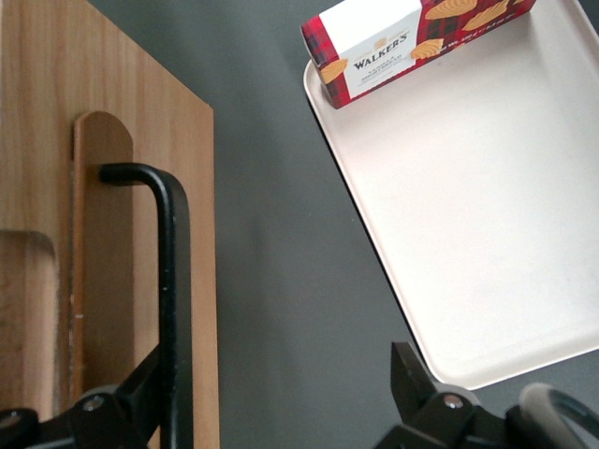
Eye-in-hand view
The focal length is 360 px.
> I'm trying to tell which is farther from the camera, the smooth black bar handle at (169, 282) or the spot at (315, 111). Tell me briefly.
The spot at (315, 111) sits farther back.
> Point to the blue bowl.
I'd need a view that shows the blue bowl, and this one doesn't.
